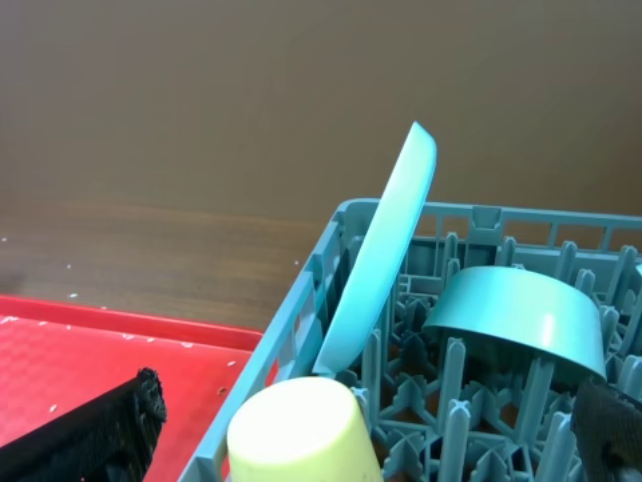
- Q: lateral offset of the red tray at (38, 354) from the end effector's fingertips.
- left 0.291 metres
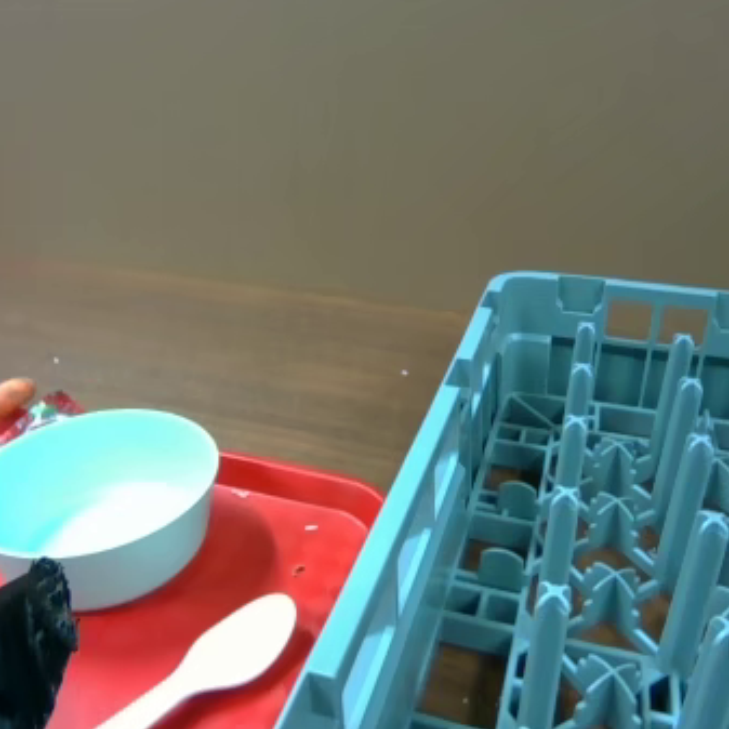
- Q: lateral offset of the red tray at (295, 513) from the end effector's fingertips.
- left 0.060 metres
